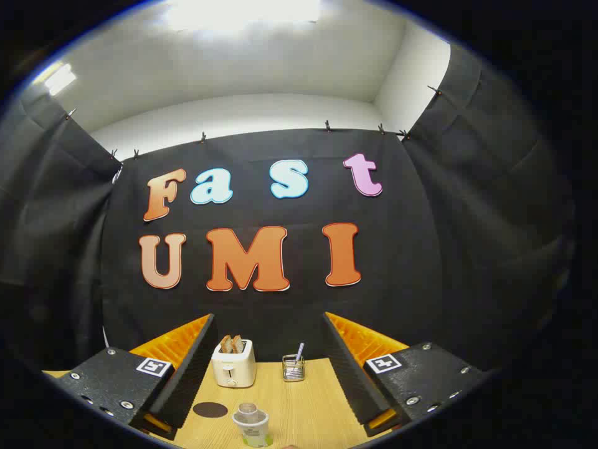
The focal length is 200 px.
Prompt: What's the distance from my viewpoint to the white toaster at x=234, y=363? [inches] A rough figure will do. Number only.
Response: 16

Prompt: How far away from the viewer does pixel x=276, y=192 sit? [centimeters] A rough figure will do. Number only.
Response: 89

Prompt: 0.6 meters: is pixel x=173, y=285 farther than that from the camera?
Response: Yes.

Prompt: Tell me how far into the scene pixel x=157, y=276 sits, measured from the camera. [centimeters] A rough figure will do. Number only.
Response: 72

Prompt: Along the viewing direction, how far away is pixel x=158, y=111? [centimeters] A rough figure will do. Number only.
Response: 174

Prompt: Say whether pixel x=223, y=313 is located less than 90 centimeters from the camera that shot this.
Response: Yes.

